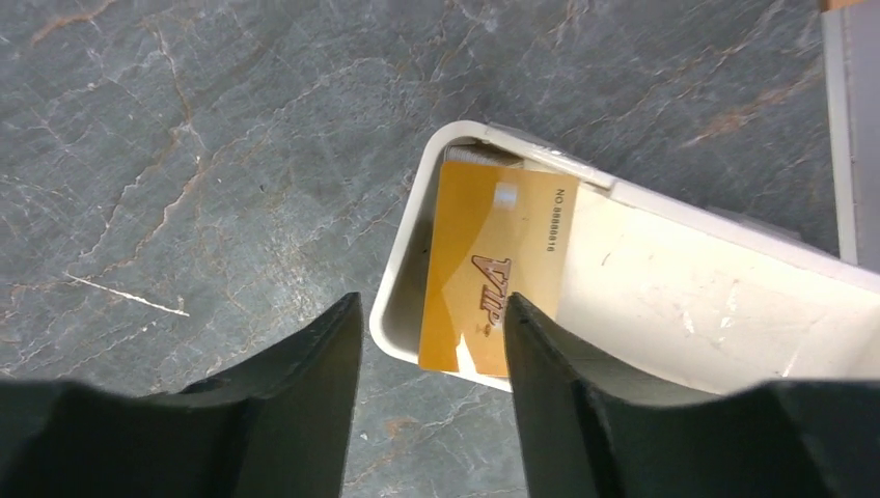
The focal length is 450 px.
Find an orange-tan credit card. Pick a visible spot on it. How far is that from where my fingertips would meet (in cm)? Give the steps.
Where the fingertips would meet: at (432, 301), depth ≈ 15.0 cm
Orange-tan credit card: at (505, 206), depth ≈ 17.3 cm
Ahead = object depth − fingertip depth = 17.3 − 15.0 = 2.3 cm
Right of the fingertips ≈ 2.8 cm
Down from the fingertips ≈ -3.3 cm
Straight-line distance = √(ahead² + right² + down²) = √(2.3² + 2.8² + (-3.3)²) = 4.9 cm
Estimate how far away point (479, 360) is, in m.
0.185
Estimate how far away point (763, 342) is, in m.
0.239
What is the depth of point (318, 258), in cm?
23.8
